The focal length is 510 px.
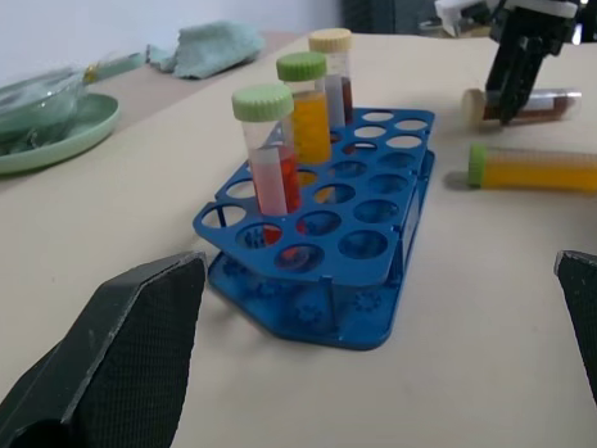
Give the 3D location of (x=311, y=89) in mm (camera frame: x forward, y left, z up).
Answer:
(338, -9, 90)

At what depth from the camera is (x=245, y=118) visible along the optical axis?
27.8cm

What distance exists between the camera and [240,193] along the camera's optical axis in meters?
0.399

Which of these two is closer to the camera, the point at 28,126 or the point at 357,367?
the point at 357,367

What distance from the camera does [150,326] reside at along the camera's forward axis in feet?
0.255

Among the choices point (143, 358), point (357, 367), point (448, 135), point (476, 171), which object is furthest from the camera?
point (448, 135)

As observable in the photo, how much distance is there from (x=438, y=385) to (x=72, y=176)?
408mm

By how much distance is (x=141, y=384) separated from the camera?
7.4 cm

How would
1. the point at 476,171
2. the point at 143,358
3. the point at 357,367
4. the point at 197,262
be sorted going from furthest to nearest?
the point at 476,171 → the point at 357,367 → the point at 197,262 → the point at 143,358

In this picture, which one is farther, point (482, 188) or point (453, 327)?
point (482, 188)

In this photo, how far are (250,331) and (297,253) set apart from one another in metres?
0.053

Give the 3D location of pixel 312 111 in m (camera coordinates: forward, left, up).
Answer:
(0.347, -0.010, 0.077)

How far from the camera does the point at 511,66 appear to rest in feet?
1.452

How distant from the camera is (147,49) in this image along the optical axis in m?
0.846

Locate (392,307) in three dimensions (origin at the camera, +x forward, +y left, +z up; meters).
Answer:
(0.285, -0.054, -0.048)

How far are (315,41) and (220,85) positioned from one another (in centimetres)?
34.8

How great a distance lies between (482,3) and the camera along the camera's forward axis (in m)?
0.434

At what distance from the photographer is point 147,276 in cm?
8.1

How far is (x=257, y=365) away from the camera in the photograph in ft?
0.875

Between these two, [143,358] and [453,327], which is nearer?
[143,358]

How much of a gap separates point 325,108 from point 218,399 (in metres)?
0.204

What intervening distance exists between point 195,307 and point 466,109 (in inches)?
18.31

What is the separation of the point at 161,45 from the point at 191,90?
8.59 inches
